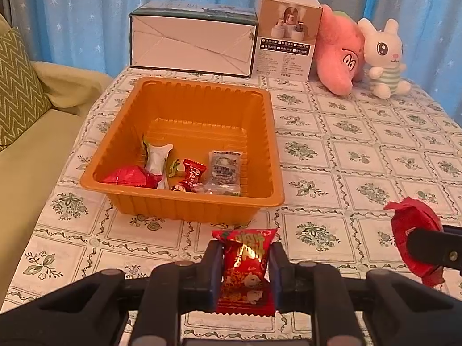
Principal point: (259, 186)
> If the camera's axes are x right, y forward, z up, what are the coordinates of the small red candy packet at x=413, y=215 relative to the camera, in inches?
(4.0, 7.4, -1.2)
